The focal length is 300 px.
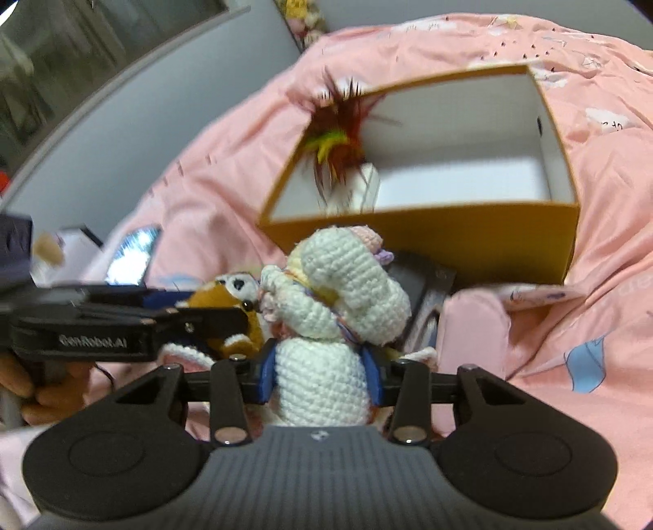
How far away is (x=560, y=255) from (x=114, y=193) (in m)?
1.53

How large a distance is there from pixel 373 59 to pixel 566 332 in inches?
24.96

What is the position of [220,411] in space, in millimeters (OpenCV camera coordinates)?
(-23, 32, 64)

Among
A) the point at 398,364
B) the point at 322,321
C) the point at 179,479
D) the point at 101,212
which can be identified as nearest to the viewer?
the point at 179,479

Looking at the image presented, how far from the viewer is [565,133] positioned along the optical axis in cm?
29.1

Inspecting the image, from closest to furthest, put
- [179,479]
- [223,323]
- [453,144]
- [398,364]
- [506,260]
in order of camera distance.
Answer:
[179,479], [398,364], [223,323], [506,260], [453,144]

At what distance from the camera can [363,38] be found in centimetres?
88.9

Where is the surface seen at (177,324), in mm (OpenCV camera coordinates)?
(-73, 25, 142)

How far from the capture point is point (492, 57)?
471 mm

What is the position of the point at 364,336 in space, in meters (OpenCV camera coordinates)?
(0.017, 0.025, 0.118)

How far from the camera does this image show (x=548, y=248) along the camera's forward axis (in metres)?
0.18

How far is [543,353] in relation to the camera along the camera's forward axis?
0.614ft

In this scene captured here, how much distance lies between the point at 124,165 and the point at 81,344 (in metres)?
1.43

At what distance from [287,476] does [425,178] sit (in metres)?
0.39

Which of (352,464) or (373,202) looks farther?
(373,202)

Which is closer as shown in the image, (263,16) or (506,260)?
(506,260)

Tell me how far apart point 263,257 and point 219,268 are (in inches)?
2.58

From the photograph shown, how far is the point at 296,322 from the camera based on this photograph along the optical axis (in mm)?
117

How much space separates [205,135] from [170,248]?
53.2 centimetres

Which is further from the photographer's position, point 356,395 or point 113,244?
point 113,244

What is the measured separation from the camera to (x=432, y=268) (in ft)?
0.82

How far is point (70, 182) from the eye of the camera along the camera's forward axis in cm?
94.8

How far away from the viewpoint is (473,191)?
1.048ft
